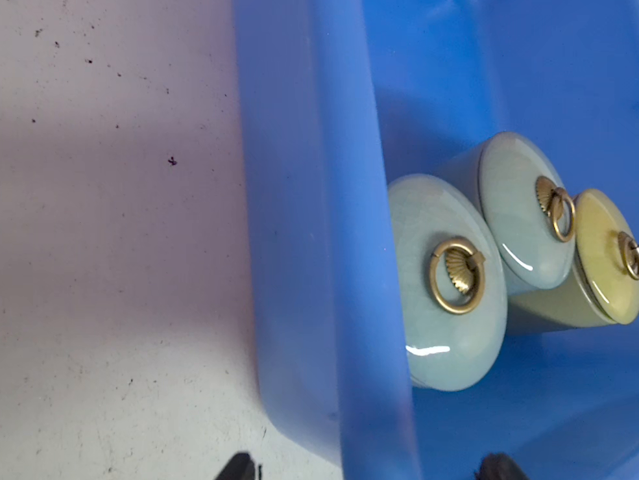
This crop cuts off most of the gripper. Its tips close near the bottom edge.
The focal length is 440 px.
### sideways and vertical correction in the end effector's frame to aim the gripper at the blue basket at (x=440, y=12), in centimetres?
6.5 centimetres right and 7.6 centimetres up

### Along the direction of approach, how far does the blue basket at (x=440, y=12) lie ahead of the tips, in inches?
About 14.2 inches

